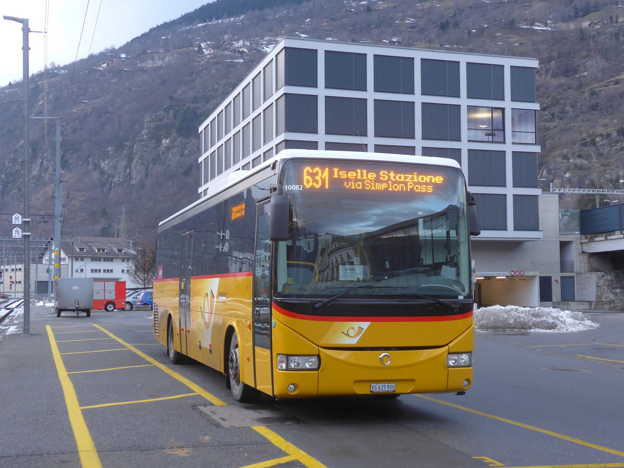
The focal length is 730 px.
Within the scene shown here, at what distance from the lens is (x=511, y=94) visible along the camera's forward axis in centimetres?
5197

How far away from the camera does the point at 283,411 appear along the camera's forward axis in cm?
891

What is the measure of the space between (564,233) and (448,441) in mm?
49478

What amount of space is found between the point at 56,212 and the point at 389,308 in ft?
137

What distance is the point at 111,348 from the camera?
59.7 feet

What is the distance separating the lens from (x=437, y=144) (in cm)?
4997

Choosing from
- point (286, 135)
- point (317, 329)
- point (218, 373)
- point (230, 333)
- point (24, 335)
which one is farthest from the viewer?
point (286, 135)

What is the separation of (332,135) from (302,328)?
41098 mm

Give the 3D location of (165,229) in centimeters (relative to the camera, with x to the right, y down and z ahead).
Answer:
(-317, -10, 1588)

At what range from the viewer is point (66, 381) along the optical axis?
38.9 ft

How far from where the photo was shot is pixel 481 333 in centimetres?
2527

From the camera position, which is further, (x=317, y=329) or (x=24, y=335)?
(x=24, y=335)

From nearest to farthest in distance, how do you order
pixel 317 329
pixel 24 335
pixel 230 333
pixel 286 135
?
pixel 317 329
pixel 230 333
pixel 24 335
pixel 286 135

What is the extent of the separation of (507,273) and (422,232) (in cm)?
4558

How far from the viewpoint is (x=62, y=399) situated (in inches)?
390

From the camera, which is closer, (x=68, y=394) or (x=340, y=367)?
(x=340, y=367)

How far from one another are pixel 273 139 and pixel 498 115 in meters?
16.0

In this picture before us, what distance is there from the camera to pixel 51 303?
68188 mm

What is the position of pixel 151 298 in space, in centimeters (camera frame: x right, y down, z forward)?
(-1164, 465, 5306)

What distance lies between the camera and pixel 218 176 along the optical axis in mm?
64312

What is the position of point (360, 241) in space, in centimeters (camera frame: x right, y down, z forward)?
(52, 8, 786)

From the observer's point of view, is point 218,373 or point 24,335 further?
point 24,335

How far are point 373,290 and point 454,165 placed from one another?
1.90 meters
